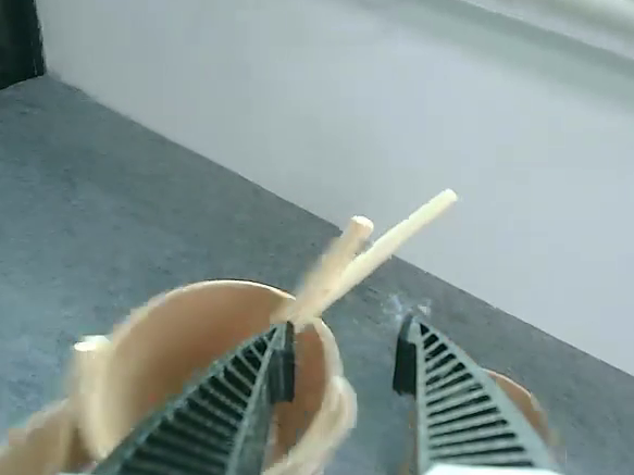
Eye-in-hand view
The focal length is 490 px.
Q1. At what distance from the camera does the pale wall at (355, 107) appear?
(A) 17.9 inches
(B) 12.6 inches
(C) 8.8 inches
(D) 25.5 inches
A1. A

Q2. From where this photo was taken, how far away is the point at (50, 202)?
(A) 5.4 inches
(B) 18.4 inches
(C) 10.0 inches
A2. B

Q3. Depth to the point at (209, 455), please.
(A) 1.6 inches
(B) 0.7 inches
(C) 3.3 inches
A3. C

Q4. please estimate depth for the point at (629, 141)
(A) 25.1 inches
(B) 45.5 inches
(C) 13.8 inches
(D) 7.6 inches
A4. C

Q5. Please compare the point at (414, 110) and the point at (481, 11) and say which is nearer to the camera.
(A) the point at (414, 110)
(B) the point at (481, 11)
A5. B

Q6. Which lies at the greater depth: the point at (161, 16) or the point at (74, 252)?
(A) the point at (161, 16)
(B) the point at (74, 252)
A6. A

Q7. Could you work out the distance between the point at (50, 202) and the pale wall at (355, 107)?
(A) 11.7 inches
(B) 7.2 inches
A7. A

